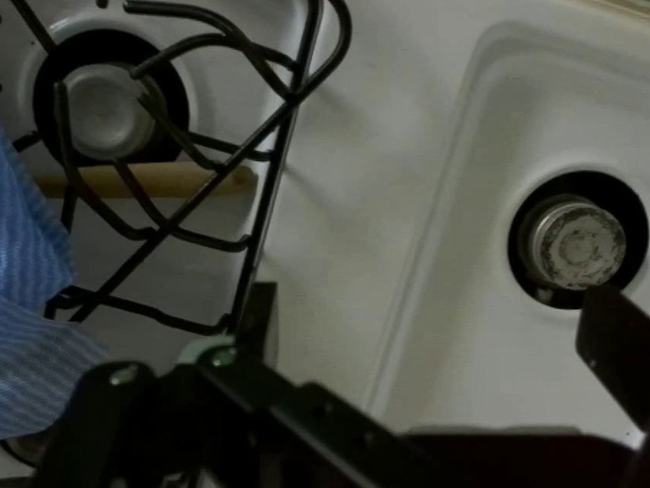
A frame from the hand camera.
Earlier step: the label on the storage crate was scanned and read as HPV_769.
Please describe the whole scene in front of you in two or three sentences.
I'm looking down at a white stovetop with a round metal burner on each side, and black wire racks sit crookedly on the left. A light wooden rod lies under the racks, and a blue patterned cloth is at the left edge. Dark gripper parts show along the bottom and at the lower right.
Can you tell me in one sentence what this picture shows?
It shows a close view from above of a white stovetop with black wire pan supports, round metal burners, a blue cloth and a wooden stick-like object.
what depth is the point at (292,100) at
0.316 m.
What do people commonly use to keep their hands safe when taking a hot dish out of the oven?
Oven mitts
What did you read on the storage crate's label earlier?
The label on the storage crate read HPV_769.
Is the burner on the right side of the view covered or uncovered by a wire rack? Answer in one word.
Uncovered
